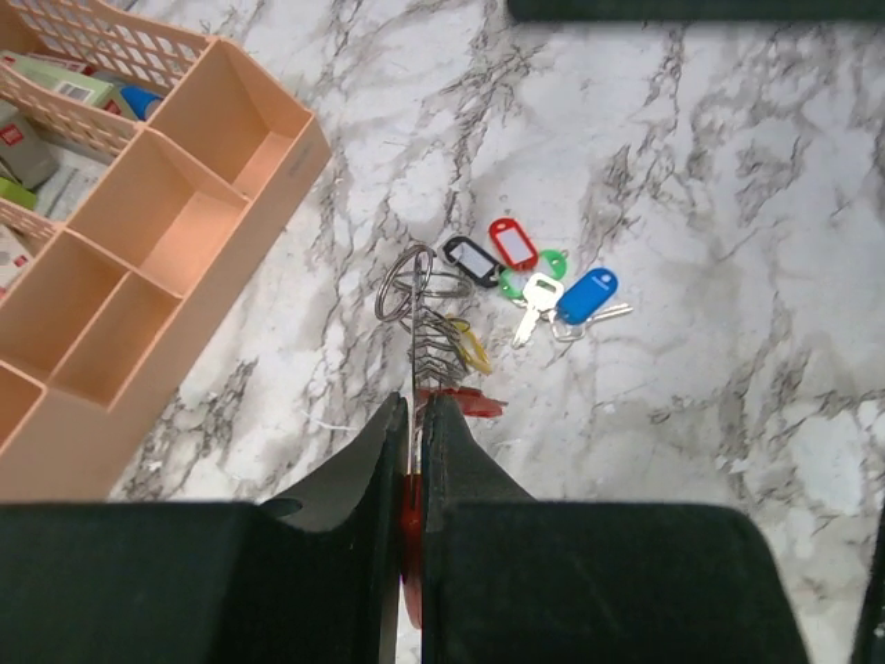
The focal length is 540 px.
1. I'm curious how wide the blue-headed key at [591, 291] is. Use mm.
22 millimetres
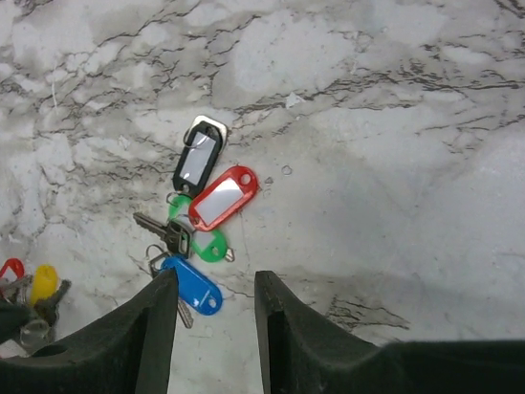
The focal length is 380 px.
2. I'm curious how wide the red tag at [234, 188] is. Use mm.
23 millimetres
